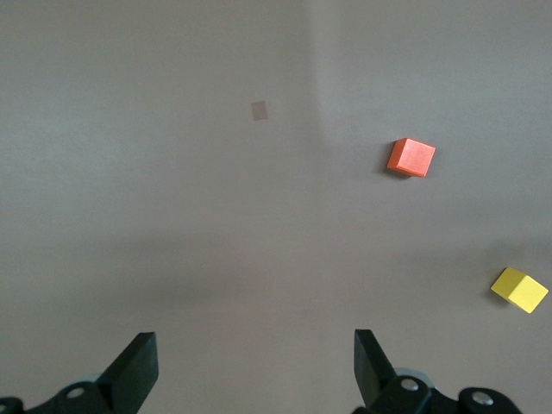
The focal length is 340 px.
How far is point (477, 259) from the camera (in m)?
0.585
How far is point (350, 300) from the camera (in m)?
0.593
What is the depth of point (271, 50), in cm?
53.7
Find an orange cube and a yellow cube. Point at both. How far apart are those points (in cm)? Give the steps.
Orange cube: pixel (410, 155), depth: about 51.7 cm
Yellow cube: pixel (518, 288), depth: about 55.0 cm
Difference in the image plane: about 28.9 cm
Depth difference = 55.0 - 51.7 = 3.3 cm
Distance = sqrt(difference in the image plane^2 + depth difference^2) = sqrt(28.9^2 + 3.3^2) = 29.1 cm
